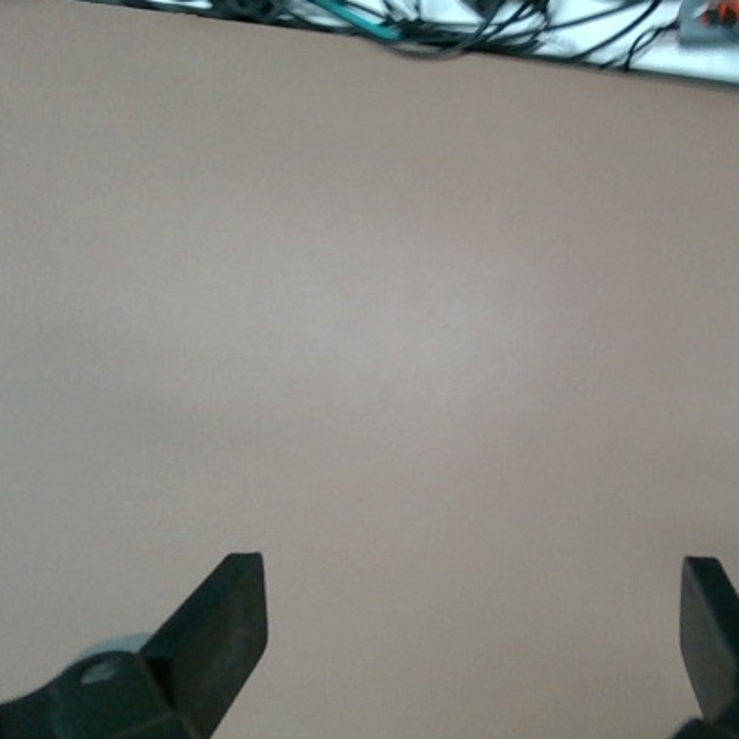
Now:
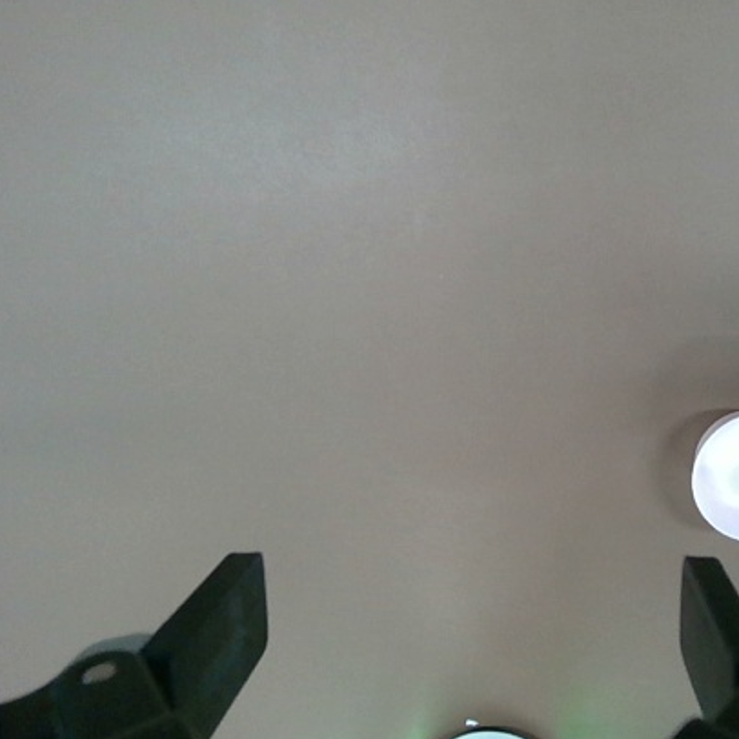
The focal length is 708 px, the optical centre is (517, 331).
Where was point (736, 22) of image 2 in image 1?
out of view
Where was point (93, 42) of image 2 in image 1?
[161, 295]
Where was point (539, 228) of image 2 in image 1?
[535, 583]
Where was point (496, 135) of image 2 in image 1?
[512, 477]
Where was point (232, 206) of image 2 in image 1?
[235, 477]
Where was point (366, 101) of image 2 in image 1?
[394, 411]
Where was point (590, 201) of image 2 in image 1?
[594, 569]
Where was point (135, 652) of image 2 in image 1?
on the gripper
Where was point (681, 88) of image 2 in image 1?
[712, 477]
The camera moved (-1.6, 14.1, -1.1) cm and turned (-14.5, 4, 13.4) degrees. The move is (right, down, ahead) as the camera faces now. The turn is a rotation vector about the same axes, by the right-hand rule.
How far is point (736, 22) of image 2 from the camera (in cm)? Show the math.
Same point in image 1: out of view, so can't triangulate
Depth by eye: about 57.6 cm
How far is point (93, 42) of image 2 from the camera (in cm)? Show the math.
Same point in image 1: (161, 295)
Lens distortion: small
With the camera's turn undone = (161, 295) rotated by (14.5, -4, -13.4) degrees = (64, 203)
Shift in y = 203 - 42 = 161 px
Pixels from centre = 203 - 331 = -128 px
Depth = (focal length * move down - pixels from centre * move ahead) / shift = (708 * 14.1 - (-128) * (-1.1)) / 161 = (9982.8 - 140.8) / 161 = 9842 / 161 = 61.1 cm
